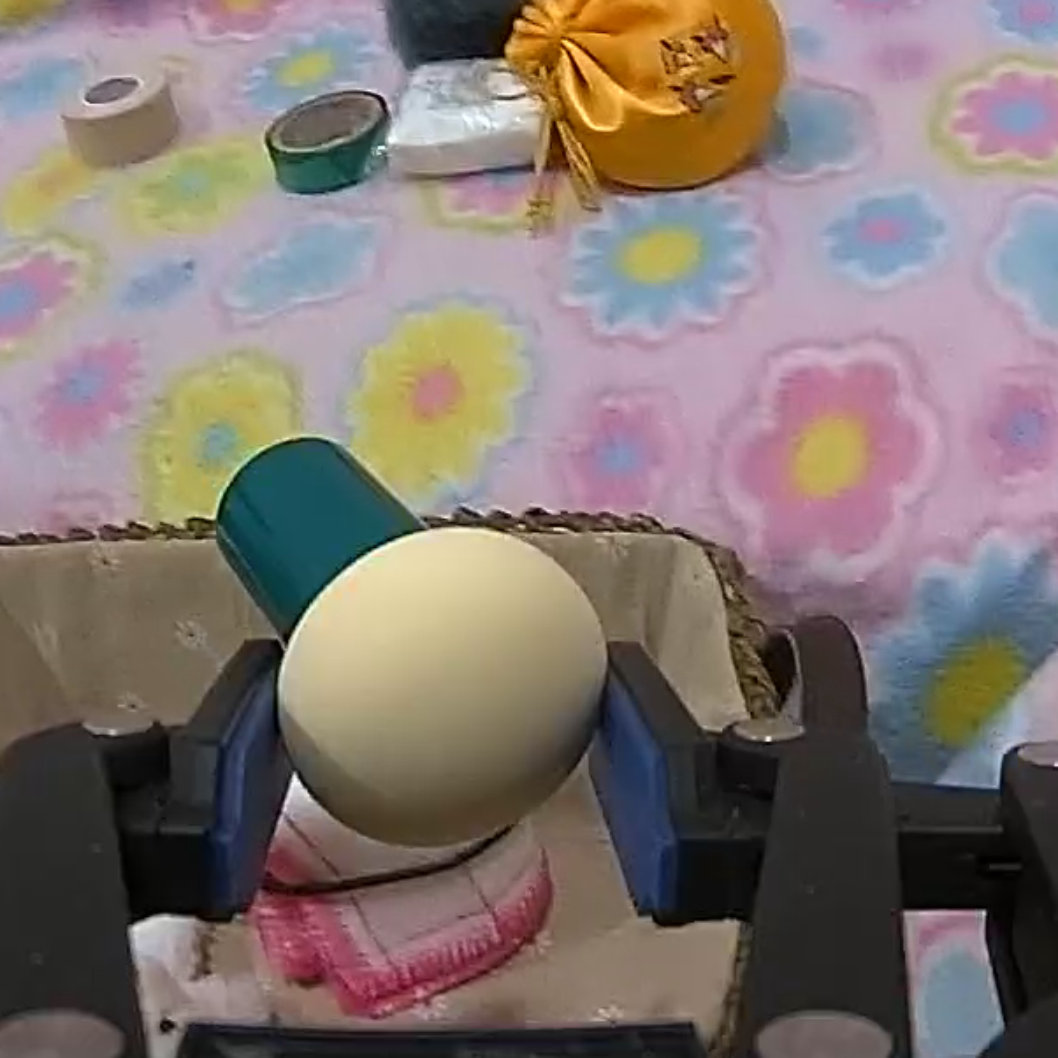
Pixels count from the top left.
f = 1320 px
**Question:** A crop window is centered on the orange satin pouch. To re-center it on the green tape roll @ (327, 144), which way should it slide, right or left?
a) left
b) right
**Answer:** a

**Question:** Seen from the camera, which direction should I sweep my arm to get from the teal cap @ (311, 528) over to the beige tape roll @ (120, 109): right or left?
a) left
b) right
**Answer:** a

**Question:** If the camera panned right, would the teal cap @ (311, 528)'s distance from the centre of the view grow?
a) no
b) yes
**Answer:** b

**Question:** Does moving the beige tape roll @ (120, 109) leftward, as the camera sees it, eat into the gap between it and the green tape roll @ (327, 144)?
a) yes
b) no
**Answer:** b

**Question:** A graduated filter darkens the photo progressively toward its top edge. Which of the teal cap @ (311, 528) or the beige tape roll @ (120, 109) gets darkened more?
a) the beige tape roll
b) the teal cap
**Answer:** a

